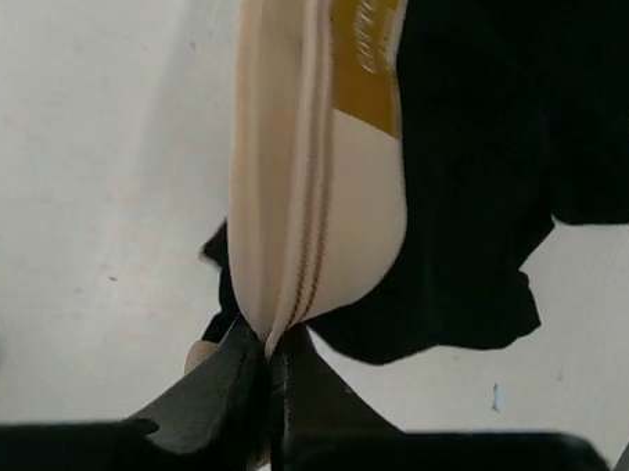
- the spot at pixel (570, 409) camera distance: 0.29 meters
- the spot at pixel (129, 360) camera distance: 0.27 meters
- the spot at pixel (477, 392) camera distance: 0.29 meters
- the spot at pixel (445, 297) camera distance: 0.27 meters
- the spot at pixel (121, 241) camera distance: 0.26 meters
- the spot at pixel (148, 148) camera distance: 0.25 meters
